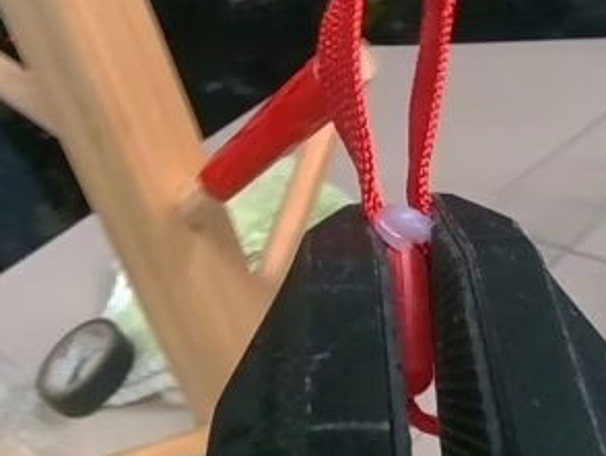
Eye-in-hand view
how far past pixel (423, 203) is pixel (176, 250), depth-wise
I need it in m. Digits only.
0.090

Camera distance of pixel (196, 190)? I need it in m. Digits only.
0.180

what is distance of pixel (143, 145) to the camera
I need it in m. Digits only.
0.173

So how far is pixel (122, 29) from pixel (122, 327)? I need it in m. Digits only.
0.339

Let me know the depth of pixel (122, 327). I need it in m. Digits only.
0.484

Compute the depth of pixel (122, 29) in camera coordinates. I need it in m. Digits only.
0.166

